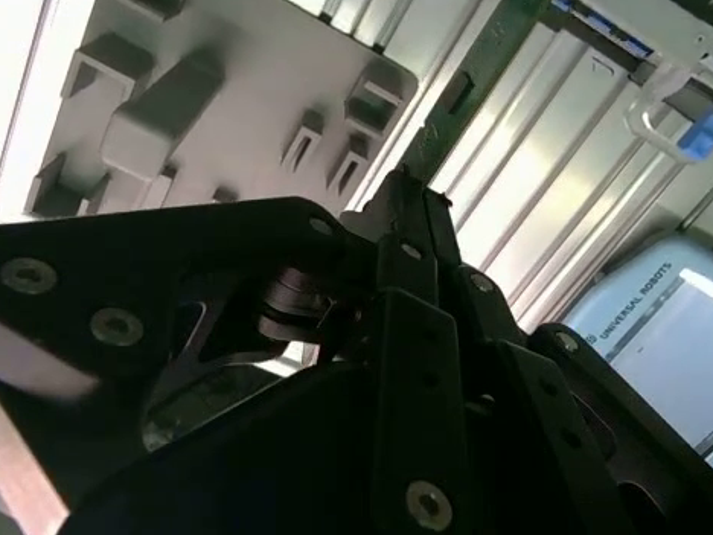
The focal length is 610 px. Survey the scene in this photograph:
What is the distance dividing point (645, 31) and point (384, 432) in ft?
0.722

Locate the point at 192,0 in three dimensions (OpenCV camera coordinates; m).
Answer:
(-0.103, -0.168, 0.375)

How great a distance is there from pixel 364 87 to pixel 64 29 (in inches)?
7.96

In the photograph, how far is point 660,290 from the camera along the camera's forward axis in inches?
18.11

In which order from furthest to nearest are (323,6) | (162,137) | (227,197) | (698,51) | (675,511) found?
(227,197), (323,6), (162,137), (698,51), (675,511)

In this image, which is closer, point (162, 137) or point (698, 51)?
point (698, 51)

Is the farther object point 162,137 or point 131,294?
point 162,137

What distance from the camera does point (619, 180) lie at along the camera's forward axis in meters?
0.448

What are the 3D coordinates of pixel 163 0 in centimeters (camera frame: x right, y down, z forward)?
(-11.6, -16.0, 35.8)

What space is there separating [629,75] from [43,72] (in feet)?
1.303

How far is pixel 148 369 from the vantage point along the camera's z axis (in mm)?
72

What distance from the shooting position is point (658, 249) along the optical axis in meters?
0.443

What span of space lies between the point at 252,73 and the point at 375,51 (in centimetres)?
8.4

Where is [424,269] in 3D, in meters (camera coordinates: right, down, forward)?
(0.014, 0.000, 0.121)

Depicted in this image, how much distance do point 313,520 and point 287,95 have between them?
372mm

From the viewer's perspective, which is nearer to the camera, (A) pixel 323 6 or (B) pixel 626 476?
(B) pixel 626 476

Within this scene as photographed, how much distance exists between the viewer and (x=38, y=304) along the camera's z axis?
2.88 inches

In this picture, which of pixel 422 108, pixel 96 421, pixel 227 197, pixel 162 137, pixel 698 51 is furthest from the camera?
pixel 227 197

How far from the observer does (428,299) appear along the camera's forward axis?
0.366 feet

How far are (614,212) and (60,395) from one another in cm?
46.0

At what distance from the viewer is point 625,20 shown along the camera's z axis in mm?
226

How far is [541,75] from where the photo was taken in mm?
405

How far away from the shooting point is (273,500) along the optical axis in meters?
0.067
